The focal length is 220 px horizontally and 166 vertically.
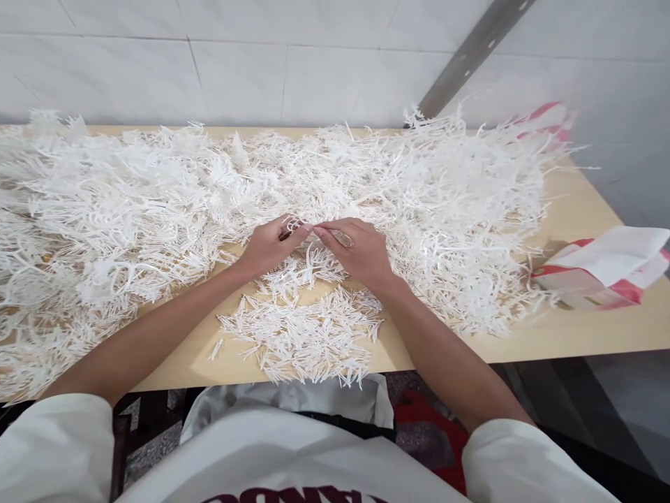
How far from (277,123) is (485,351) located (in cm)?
65.3

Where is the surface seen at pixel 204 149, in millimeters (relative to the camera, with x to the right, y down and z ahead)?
(-207, -217, 316)

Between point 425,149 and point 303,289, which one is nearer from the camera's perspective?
point 303,289

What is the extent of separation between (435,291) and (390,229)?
0.145m

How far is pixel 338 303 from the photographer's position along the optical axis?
334 mm

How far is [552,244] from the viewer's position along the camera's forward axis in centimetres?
51.4

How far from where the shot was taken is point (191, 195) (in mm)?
266

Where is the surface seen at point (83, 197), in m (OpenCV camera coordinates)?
(-0.296, -0.085, 0.200)

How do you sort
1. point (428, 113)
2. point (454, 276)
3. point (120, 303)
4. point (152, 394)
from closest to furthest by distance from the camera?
point (120, 303), point (454, 276), point (428, 113), point (152, 394)

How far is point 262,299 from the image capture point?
308mm

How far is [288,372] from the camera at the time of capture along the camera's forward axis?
283 millimetres

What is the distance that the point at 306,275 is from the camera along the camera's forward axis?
0.325m

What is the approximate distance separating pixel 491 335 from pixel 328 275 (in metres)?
0.266

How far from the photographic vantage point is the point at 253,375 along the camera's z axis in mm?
267

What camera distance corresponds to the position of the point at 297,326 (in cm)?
30.2

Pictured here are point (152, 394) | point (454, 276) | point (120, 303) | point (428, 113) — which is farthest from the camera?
point (152, 394)

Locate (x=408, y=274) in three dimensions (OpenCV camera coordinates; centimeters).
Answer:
(11.1, 4.8, 38.9)

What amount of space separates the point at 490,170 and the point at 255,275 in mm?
417

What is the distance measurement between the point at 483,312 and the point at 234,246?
0.404 meters

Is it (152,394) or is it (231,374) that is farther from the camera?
(152,394)

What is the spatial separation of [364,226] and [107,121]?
57.7 centimetres

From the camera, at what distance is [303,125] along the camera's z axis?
0.482m

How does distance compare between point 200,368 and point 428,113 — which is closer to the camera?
point 200,368
